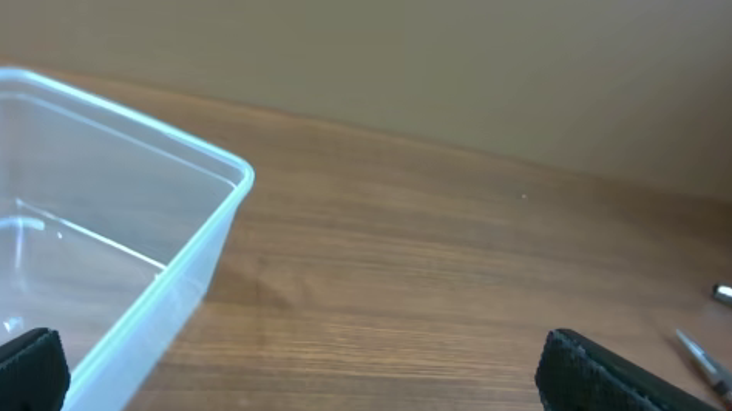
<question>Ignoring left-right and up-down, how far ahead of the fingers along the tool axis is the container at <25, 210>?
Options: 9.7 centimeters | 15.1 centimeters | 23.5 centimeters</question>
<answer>23.5 centimeters</answer>
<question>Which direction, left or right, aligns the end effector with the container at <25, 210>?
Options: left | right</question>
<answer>left</answer>
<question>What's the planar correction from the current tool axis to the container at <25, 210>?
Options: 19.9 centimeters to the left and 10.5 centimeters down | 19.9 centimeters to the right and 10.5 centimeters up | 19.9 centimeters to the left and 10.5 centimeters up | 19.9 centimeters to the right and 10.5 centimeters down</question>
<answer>19.9 centimeters to the left and 10.5 centimeters down</answer>
